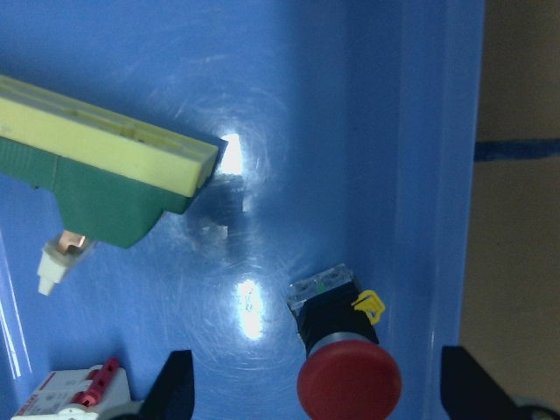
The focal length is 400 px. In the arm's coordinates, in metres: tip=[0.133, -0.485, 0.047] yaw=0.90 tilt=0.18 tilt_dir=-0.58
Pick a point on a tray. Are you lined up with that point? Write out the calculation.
Tray: at (350, 105)
Going straight down, the gripper lands at: (313, 356)
Error right in the image ≈ 0.019 m
Error up in the image ≈ 0.095 m
Image right, in the arm's axes = (cos(yaw), sin(yaw)) = (cos(0.90), sin(0.90)) = (0.622, 0.783)
Image up, in the arm's axes = (-sin(yaw), cos(yaw)) = (-0.783, 0.622)
Move = error right × image right + error up × image up = 0.019 × (0.622, 0.783) + 0.095 × (-0.783, 0.622) = (-0.063, 0.074) m
Target = tip + move = (0.133, -0.485) + (-0.063, 0.074) = (0.070, -0.411) m
Distance to move = √((-0.063)² + 0.074²) = 0.097 m
Lined up (within 0.02 m)? 0.097 ≥ 0.02, so no
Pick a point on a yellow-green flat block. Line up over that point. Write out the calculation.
Yellow-green flat block: at (105, 157)
Going straight down, the gripper lands at: (313, 356)
Error right in the image ≈ -0.072 m
Error up in the image ≈ 0.079 m
Image right, in the arm's axes = (cos(yaw), sin(yaw)) = (cos(0.90), sin(0.90)) = (0.622, 0.783)
Image up, in the arm's axes = (-sin(yaw), cos(yaw)) = (-0.783, 0.622)
Move = error right × image right + error up × image up = -0.072 × (0.622, 0.783) + 0.079 × (-0.783, 0.622) = (-0.107, -0.007) m
Target = tip + move = (0.133, -0.485) + (-0.107, -0.007) = (0.026, -0.492) m
Distance to move = √((-0.107)² + (-0.007)²) = 0.107 m
Already lined up (within 0.02 m)? 0.107 ≥ 0.02, so no
